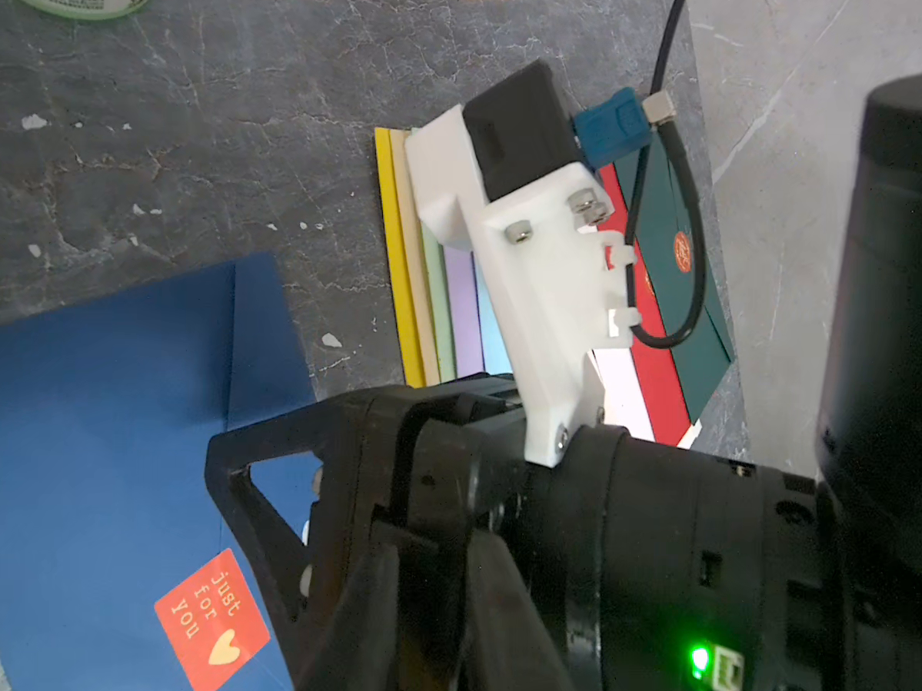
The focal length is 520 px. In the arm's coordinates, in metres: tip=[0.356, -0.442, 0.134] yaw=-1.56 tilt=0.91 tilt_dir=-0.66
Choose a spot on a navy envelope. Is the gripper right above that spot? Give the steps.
Navy envelope: at (70, 409)
Going straight down, the gripper lands at: (431, 573)
Error right in the image: about -0.051 m
Error up in the image: about 0.027 m
Image right, in the arm's axes = (cos(yaw), sin(yaw)) = (cos(-1.56), sin(-1.56)) = (0.011, -1.000)
Image up, in the arm's axes = (-sin(yaw), cos(yaw)) = (1.000, 0.011)
Move = error right * image right + error up * image up = -0.051 * (0.011, -1.000) + 0.027 * (1.000, 0.011) = (0.026, 0.051) m
New position = tip + move = (0.356, -0.442) + (0.026, 0.051) = (0.382, -0.391) m
Length of the move = sqrt(0.026^2 + 0.051^2) = 0.057 m
Lined up (within 0.02 m)? 0.057 >= 0.02, so no
